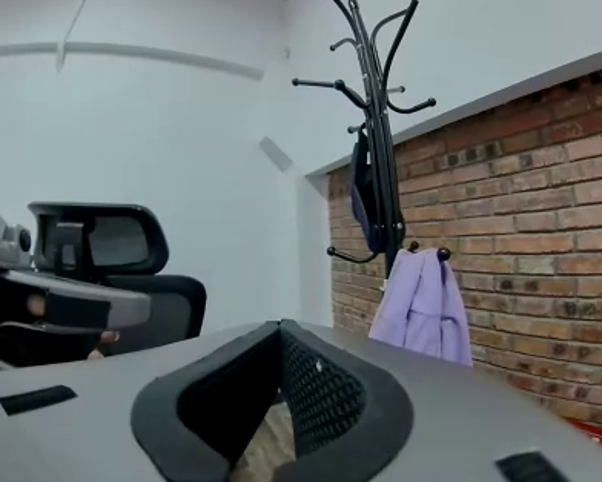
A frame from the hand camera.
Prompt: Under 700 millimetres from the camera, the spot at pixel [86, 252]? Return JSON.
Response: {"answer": true}

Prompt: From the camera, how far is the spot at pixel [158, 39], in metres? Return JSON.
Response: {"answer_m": 0.887}

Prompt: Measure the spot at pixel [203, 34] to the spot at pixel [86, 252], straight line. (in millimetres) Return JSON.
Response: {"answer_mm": 1477}

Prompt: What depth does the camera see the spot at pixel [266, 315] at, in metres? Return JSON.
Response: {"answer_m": 1.278}

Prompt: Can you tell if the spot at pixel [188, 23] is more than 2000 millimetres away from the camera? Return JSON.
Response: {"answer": false}

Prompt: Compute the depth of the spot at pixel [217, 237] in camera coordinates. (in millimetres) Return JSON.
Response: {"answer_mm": 1147}

